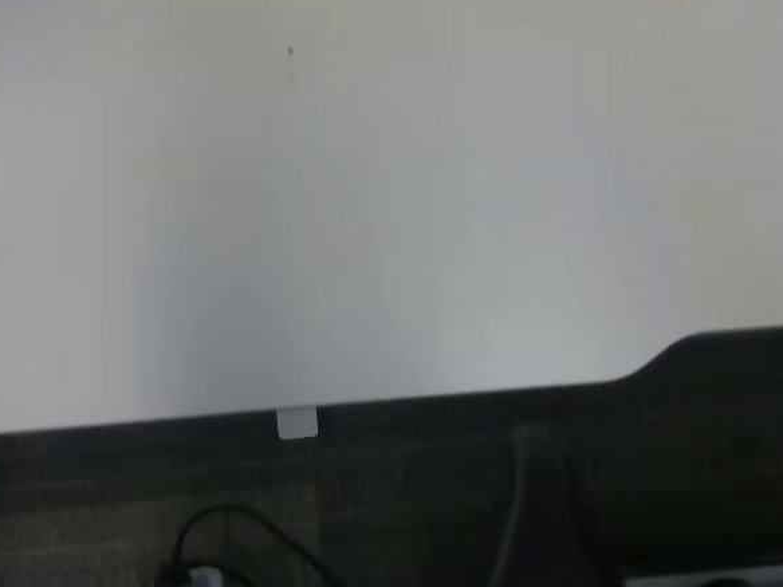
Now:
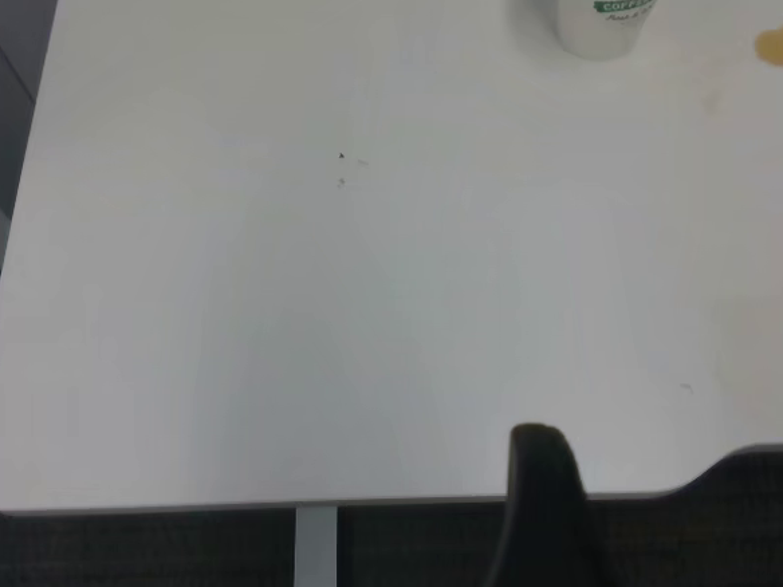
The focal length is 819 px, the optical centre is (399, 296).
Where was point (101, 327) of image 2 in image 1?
[62, 247]
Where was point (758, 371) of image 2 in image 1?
[709, 259]
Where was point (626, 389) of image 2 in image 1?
[583, 284]
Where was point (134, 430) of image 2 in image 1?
[111, 350]
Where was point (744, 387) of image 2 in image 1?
[695, 276]
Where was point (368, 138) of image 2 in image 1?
[316, 20]
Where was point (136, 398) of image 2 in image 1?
[108, 318]
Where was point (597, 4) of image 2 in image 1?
out of view
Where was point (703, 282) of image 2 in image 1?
[661, 169]
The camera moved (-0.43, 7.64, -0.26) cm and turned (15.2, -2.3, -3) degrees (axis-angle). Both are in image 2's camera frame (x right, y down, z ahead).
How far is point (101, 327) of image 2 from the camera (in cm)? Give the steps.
Same point in image 1: (62, 247)
Lens distortion: small
Corrected for the turn = (62, 247) rotated by (-15.2, 2.3, 3) degrees = (92, 449)
Shift in y = 449 - 327 = 122 px
Pixels from centre = 449 - 296 = 153 px
Depth = (focal length * move down - pixels from centre * move ahead) / shift = (819 * 7.64 - 153 * (-0.26)) / 122 = (6257.16 - (-39.78)) / 122 = 6296.94 / 122 = 51.6 cm
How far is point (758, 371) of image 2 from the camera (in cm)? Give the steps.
Same point in image 1: (709, 259)
Lens distortion: small
Corrected for the turn = (709, 259) rotated by (-15.2, 2.3, 3) degrees = (752, 499)
Shift in y = 499 - 371 = 128 px
Pixels from centre = 499 - 296 = 203 px
Depth = (focal length * move down - pixels from centre * move ahead) / shift = (819 * 7.64 - 203 * (-0.26)) / 128 = (6257.16 - (-52.78)) / 128 = 6309.94 / 128 = 49.3 cm
